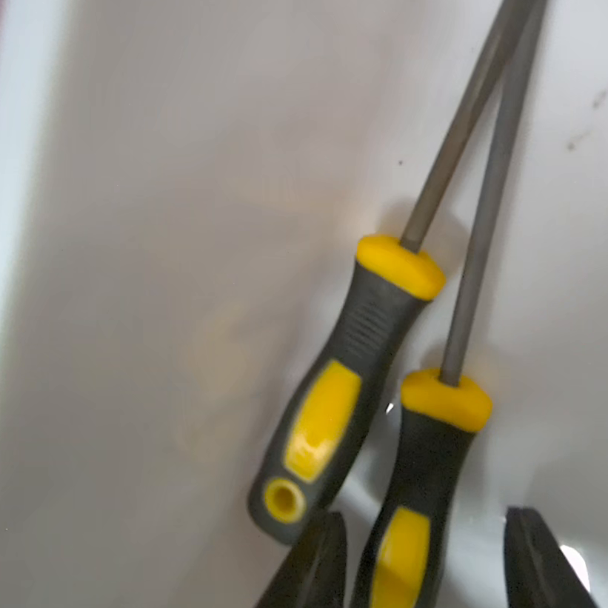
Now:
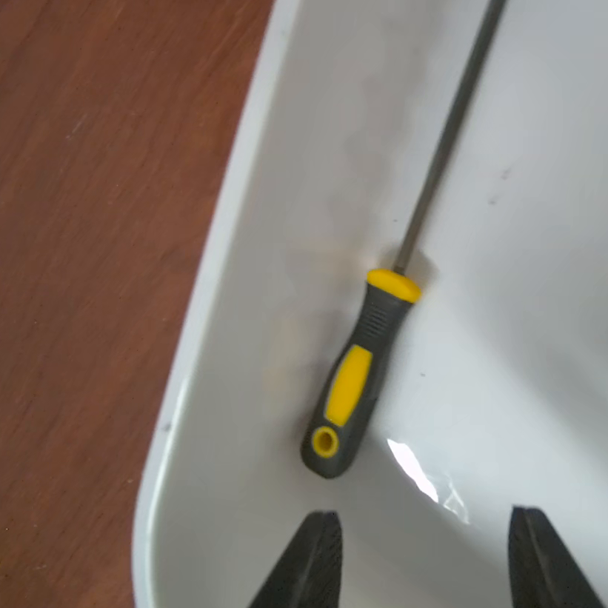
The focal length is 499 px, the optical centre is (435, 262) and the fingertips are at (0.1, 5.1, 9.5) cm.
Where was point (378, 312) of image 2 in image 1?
[373, 311]
